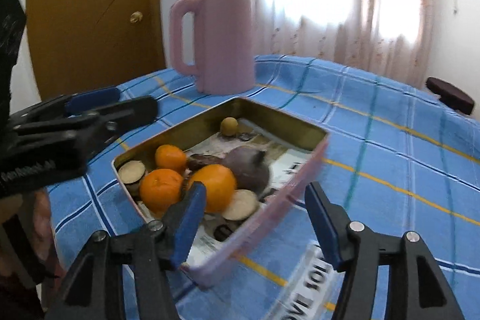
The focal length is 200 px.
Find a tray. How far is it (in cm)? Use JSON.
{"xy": [280, 126], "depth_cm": 26.8}
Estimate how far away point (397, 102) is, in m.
0.316
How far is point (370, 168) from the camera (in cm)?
22.7
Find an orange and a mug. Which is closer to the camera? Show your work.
Orange: at (218, 178), depth ≈ 14.7 cm
Mug: at (223, 67), depth ≈ 38.8 cm
Compare the depths: 14.7 < 38.8
Closer: orange
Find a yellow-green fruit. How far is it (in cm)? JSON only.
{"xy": [229, 124], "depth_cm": 27.7}
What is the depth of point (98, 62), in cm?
74.0
